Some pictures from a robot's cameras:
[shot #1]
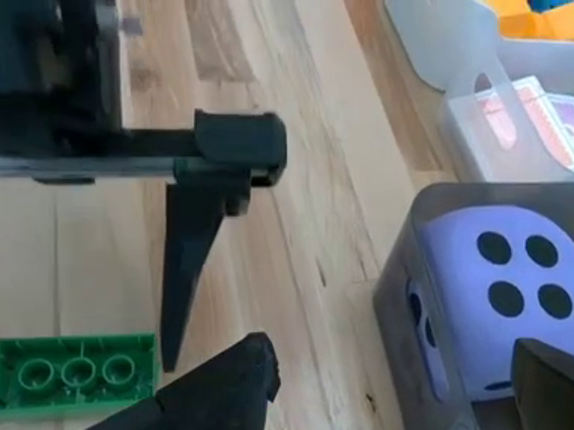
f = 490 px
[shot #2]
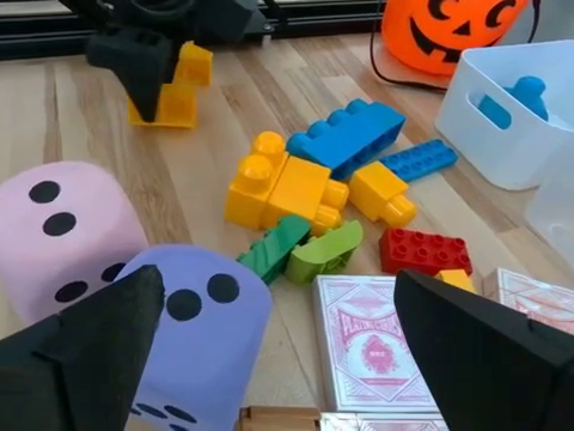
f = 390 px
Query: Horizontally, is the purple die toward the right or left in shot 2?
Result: left
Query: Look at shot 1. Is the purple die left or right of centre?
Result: right
